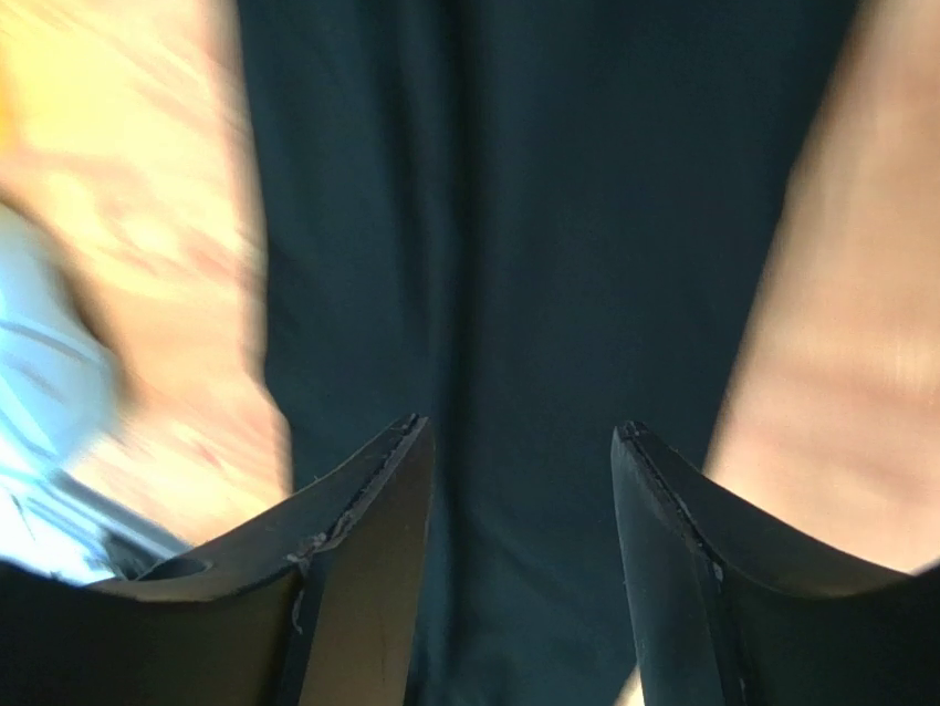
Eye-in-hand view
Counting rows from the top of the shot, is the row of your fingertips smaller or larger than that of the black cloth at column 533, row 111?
The row number is larger for the fingertips.
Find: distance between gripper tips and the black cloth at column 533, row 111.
The black cloth at column 533, row 111 is 5 inches away.
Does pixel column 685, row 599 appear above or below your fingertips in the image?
In the image, pixel column 685, row 599 is below the fingertips.
